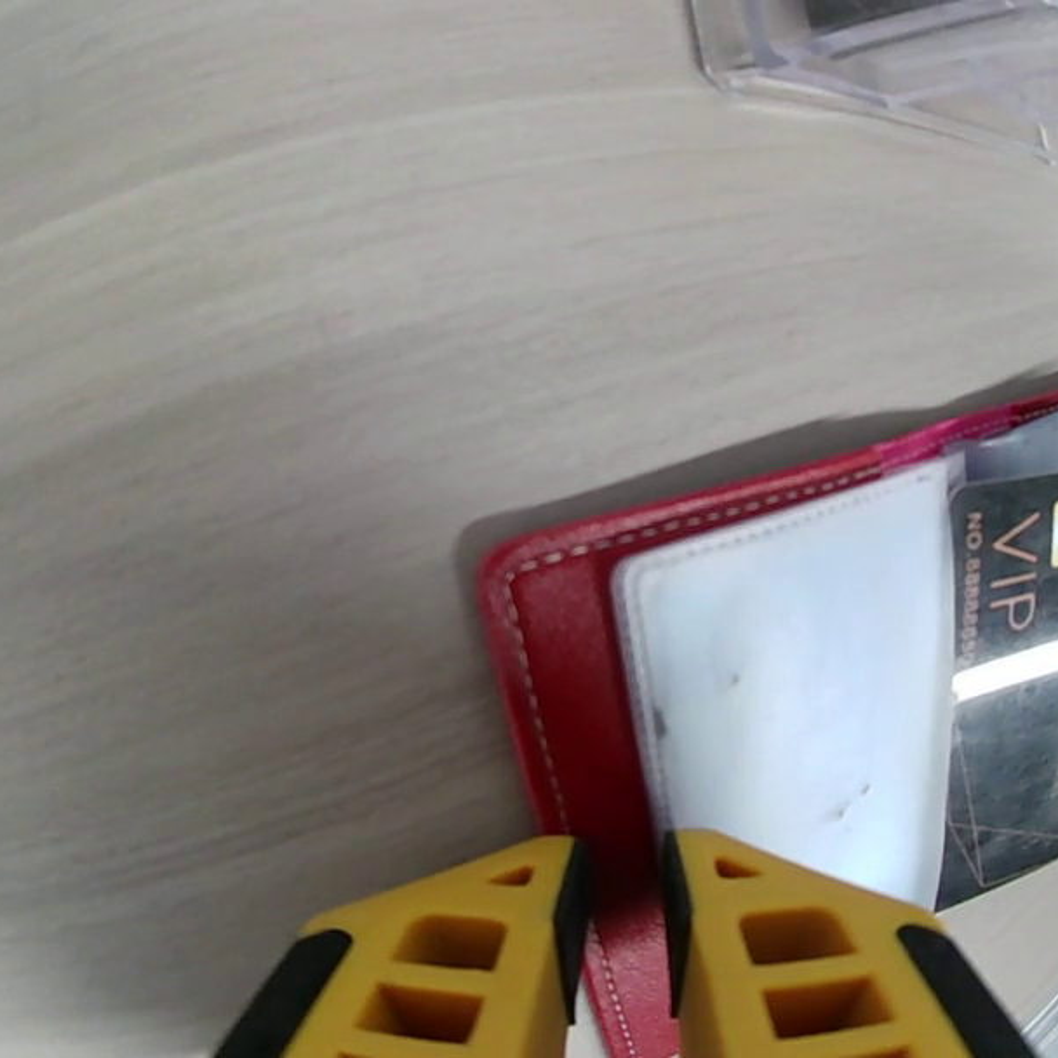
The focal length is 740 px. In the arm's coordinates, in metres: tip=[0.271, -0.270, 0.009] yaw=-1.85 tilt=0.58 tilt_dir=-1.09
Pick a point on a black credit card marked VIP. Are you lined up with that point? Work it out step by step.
Black credit card marked VIP: at (1036, 679)
Where the gripper would land: (612, 879)
Error right in the image ≈ 0.076 m
Error up in the image ≈ 0.020 m
Image right, in the arm's axes = (cos(yaw), sin(yaw)) = (cos(-1.85), sin(-1.85)) = (-0.276, -0.961)
Image up, in the arm's axes = (-sin(yaw), cos(yaw)) = (0.961, -0.276)
Move = error right × image right + error up × image up = 0.076 × (-0.276, -0.961) + 0.020 × (0.961, -0.276) = (-0.002, -0.079) m
New position = tip + move = (0.271, -0.270) + (-0.002, -0.079) = (0.269, -0.349) m
Distance to move = √((-0.002)² + (-0.079)²) = 0.079 m
Lined up (within 0.02 m)? 0.079 ≥ 0.02, so no
